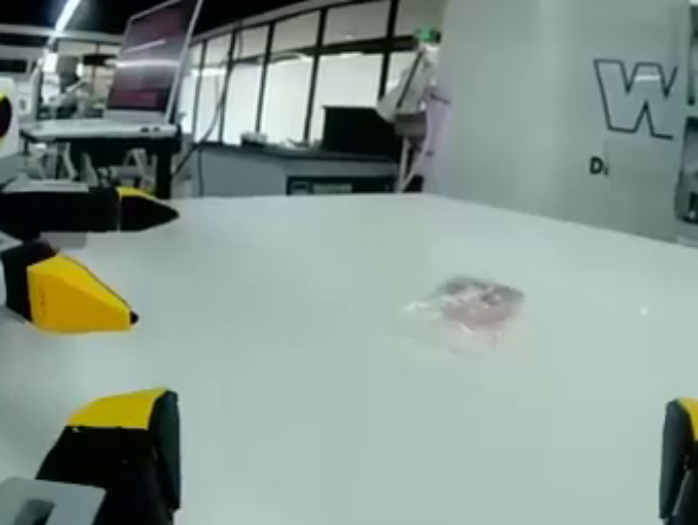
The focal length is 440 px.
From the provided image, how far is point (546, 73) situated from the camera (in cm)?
242.4

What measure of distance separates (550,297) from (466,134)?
260.1 centimetres

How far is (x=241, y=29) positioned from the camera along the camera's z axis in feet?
17.130

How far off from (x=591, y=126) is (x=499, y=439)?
2.821 meters

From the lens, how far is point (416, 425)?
0.731 feet

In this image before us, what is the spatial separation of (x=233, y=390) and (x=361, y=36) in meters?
4.608

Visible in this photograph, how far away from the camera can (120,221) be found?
0.273 metres

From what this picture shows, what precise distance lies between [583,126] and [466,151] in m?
0.829

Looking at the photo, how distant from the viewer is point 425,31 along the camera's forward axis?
3.502m

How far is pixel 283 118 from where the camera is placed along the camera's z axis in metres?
4.949

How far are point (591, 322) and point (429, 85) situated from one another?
2.722 meters

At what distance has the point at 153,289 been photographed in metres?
0.362

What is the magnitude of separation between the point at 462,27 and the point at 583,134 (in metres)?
1.158

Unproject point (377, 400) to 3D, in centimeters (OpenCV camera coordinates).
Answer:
(1.5, 8.1, 24.5)

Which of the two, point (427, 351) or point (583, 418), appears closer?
point (583, 418)

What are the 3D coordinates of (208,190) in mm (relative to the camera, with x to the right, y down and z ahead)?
(-1061, -512, 3129)

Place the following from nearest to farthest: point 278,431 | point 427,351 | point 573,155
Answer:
point 278,431, point 427,351, point 573,155

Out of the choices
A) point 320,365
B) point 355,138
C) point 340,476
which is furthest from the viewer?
point 355,138

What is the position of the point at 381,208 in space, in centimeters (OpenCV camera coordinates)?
(7.2, -11.7, 94.8)

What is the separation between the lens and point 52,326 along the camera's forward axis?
14.1 centimetres

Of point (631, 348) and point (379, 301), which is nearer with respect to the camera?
point (631, 348)

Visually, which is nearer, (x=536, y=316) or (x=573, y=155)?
(x=536, y=316)

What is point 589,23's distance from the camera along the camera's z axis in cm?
226.9
